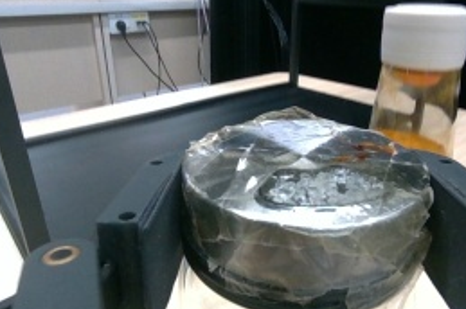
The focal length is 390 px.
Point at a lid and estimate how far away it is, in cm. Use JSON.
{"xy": [306, 202], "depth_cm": 7.5}
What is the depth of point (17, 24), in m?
1.285
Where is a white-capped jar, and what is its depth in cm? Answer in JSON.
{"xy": [423, 78], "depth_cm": 22.8}
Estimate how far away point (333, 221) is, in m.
0.071
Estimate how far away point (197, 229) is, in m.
0.082
